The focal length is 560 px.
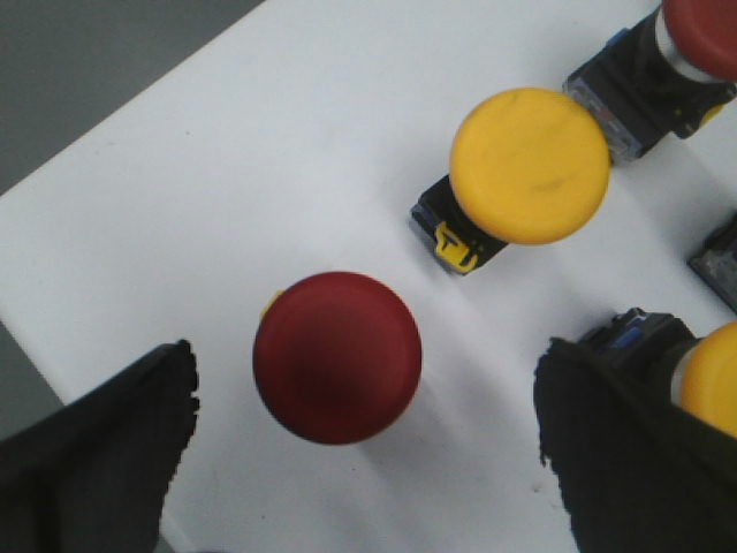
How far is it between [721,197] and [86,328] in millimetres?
236

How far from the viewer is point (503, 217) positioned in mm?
133

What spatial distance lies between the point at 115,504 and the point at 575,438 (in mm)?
81

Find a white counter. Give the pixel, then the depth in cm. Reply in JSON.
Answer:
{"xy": [229, 207], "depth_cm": 20.6}

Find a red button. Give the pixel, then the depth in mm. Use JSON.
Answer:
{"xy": [336, 356], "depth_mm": 127}

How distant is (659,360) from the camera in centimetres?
16.3

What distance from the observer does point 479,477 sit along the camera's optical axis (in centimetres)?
19.7

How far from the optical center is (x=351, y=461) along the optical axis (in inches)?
7.71

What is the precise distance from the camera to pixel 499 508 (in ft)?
0.642

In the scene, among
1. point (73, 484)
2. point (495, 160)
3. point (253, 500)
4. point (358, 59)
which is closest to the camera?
point (73, 484)

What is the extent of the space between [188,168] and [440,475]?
0.463 ft

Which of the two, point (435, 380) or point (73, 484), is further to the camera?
point (435, 380)

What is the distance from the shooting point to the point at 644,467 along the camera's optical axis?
0.084m

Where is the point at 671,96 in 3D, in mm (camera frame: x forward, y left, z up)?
(173, -92, 47)

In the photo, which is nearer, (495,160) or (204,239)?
(495,160)

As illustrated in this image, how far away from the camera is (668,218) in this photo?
0.212 metres

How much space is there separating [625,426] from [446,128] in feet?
0.473

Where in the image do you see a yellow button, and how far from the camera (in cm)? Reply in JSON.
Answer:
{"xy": [529, 164], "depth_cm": 13.5}

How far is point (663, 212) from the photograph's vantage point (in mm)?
213

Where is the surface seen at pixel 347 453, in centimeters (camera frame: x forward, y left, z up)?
(19.6, 0.8, -7.0)
